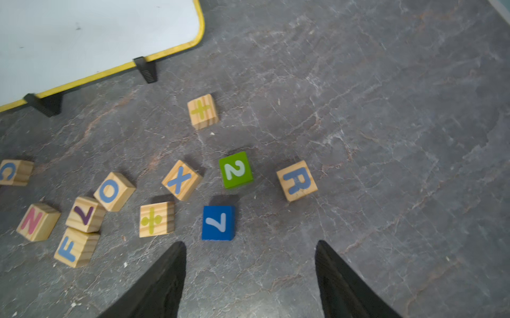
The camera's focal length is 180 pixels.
Jaw opening for the plus-sign block at [200, 106]? Answer: 31 mm
what is distance of the plus-sign block at [200, 106] to the camera Answer: 207 mm
How much distance separates the camera from the blue cube at [218, 215]? Answer: 173 mm
